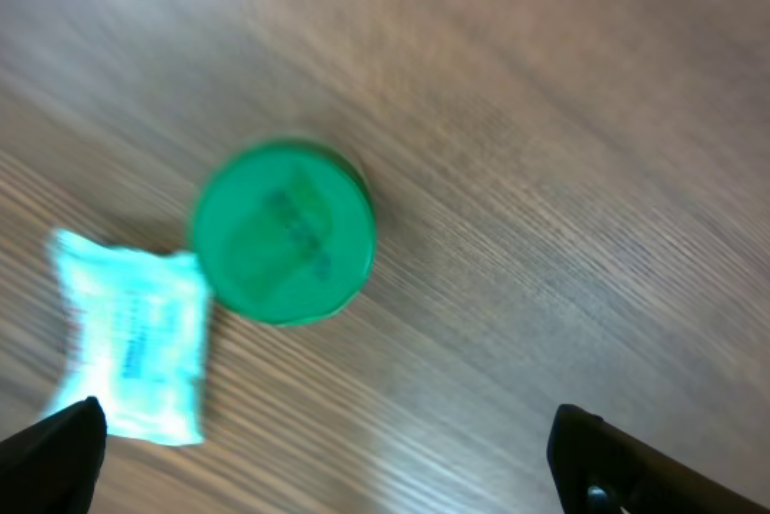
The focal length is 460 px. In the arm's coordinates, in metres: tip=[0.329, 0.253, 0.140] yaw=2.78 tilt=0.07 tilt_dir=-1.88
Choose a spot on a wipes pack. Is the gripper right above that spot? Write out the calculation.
Wipes pack: pixel (136, 294)
Where the gripper would land: (328, 278)
Error right in the picture: about -0.095 m
Error up in the picture: about -0.033 m
Picture right, in the arm's axes = (cos(yaw), sin(yaw)) = (cos(2.78), sin(2.78)) = (-0.935, 0.354)
Picture up, in the arm's axes = (-sin(yaw), cos(yaw)) = (-0.354, -0.935)
Move = error right * picture right + error up * picture up = -0.095 * (-0.935, 0.354) + (-0.033) * (-0.354, -0.935) = (0.101, -0.003) m
New position = tip + move = (0.329, 0.253) + (0.101, -0.003) = (0.430, 0.250) m
Length of the move = sqrt(0.101^2 + (-0.003)^2) = 0.101 m
Lined up (within 0.02 m)? 0.101 >= 0.02, so no
